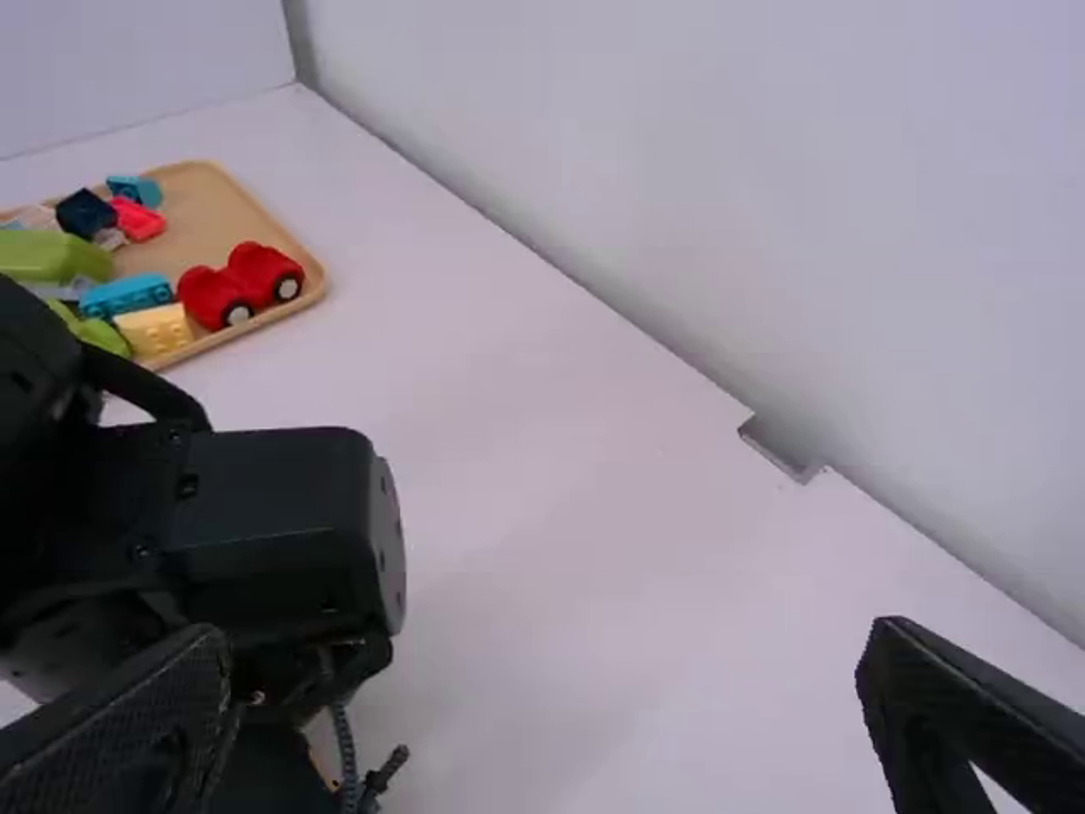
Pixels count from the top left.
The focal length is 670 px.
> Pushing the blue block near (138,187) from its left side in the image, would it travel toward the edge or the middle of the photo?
the middle
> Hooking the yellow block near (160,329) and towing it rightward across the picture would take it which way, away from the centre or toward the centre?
toward the centre
